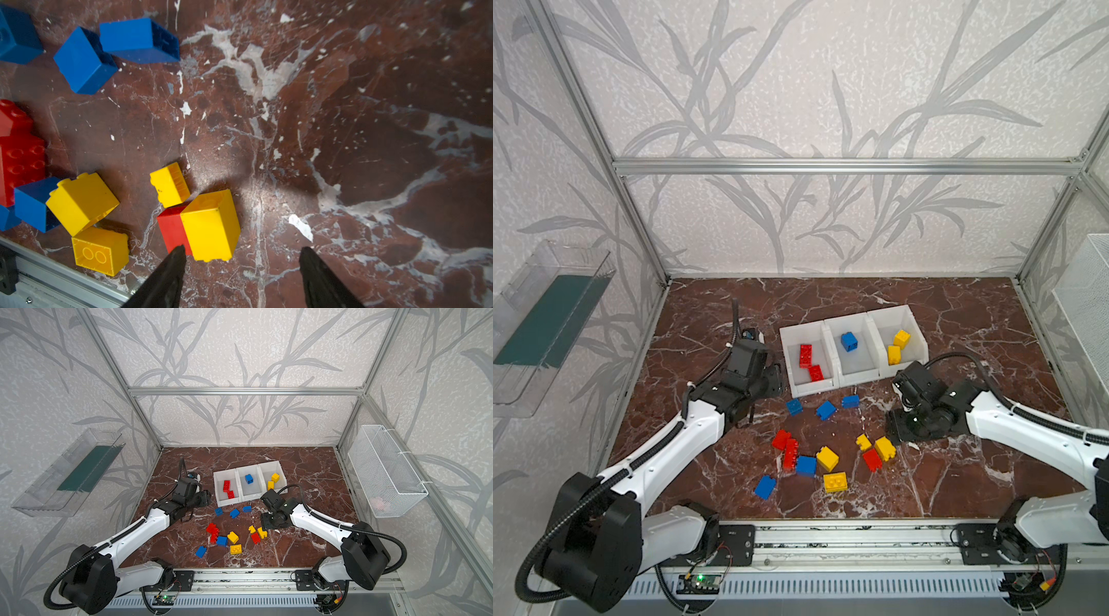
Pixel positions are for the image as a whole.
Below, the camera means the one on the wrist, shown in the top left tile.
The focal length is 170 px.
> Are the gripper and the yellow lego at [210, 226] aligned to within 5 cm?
yes
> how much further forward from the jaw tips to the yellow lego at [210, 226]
0.030 m
